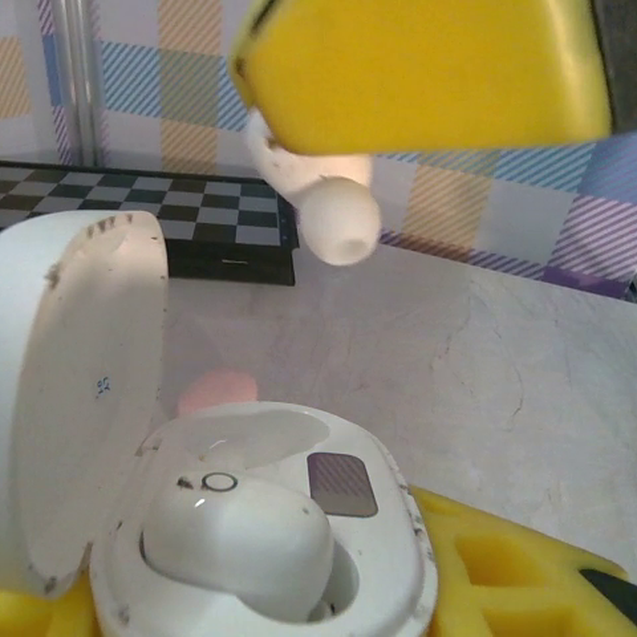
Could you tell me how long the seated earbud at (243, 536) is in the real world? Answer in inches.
The longest measurement of the seated earbud at (243, 536) is around 0.8 in.
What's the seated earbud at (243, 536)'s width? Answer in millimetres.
Edge to edge, the seated earbud at (243, 536) spans 12 mm.
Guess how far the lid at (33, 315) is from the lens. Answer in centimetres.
In camera coordinates, the lid at (33, 315) has a depth of 4.0 cm.
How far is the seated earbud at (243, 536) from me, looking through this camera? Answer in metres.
From the lens, the seated earbud at (243, 536) is about 0.052 m away.
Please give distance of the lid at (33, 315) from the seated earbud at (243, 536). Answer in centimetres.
Going straight from the lid at (33, 315) to the seated earbud at (243, 536) covers 3.0 cm.
